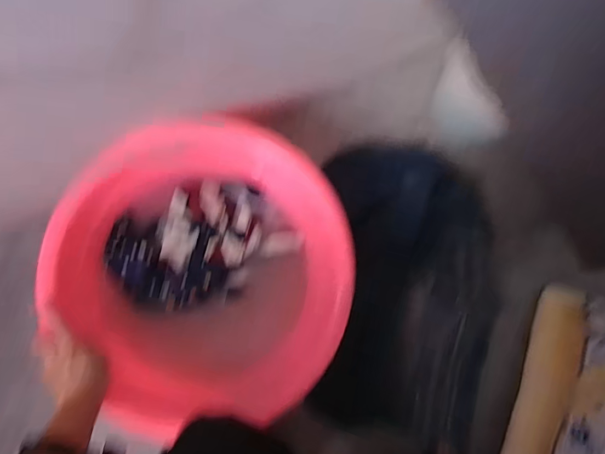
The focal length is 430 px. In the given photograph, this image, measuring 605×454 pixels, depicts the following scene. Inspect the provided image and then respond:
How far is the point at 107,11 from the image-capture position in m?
0.563

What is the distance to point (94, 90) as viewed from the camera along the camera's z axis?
59.7 centimetres

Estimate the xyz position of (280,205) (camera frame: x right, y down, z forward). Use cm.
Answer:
(-4.3, -4.0, 80.3)

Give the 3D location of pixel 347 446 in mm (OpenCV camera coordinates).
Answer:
(81, 415, 849)

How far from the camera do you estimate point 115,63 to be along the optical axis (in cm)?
60.5

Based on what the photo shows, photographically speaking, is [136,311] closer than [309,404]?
Yes

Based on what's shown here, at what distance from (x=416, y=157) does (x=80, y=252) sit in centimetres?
62.6

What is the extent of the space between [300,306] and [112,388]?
36.8cm

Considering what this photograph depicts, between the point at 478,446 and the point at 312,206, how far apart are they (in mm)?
536

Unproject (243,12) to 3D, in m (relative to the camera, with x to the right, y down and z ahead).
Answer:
(-0.102, -0.365, 0.719)

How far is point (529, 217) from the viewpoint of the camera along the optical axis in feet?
2.904

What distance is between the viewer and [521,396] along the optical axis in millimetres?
843

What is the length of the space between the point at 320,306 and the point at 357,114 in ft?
1.339

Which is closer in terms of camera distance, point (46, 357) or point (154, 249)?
point (46, 357)

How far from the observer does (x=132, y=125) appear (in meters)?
0.671

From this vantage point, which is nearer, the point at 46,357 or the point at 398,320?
the point at 46,357

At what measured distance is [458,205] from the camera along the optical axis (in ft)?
2.907

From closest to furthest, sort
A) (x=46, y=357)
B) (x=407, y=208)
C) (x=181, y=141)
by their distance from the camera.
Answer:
(x=46, y=357)
(x=181, y=141)
(x=407, y=208)

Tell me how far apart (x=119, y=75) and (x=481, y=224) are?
71.6cm

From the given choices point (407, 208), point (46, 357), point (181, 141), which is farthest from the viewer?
point (407, 208)

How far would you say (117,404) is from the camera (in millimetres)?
756

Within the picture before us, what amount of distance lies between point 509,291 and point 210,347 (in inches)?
23.60

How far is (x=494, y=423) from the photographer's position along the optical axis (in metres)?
0.849
